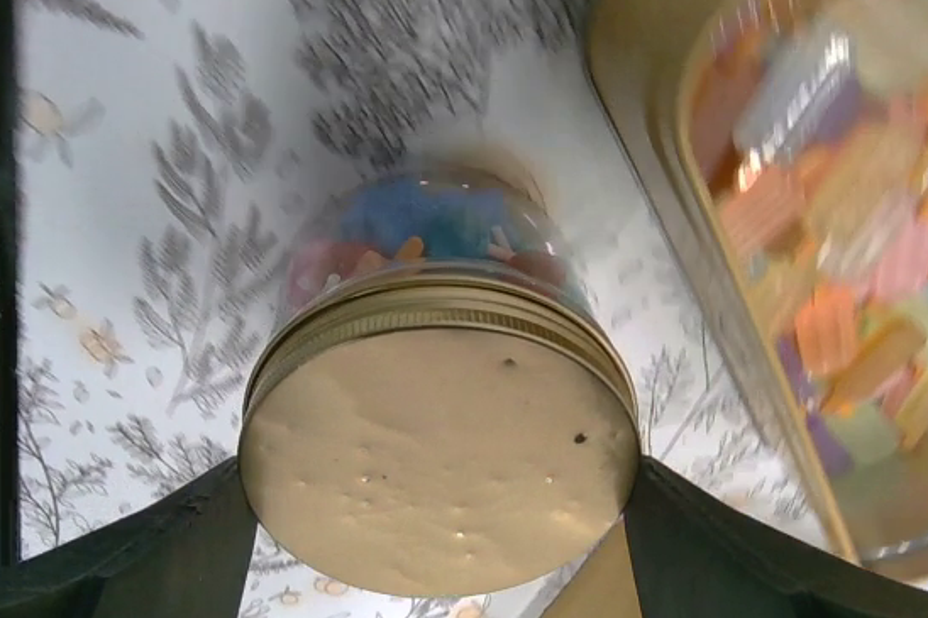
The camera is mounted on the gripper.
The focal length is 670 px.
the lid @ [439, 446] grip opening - 75 millimetres.
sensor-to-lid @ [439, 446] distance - 128 millimetres.
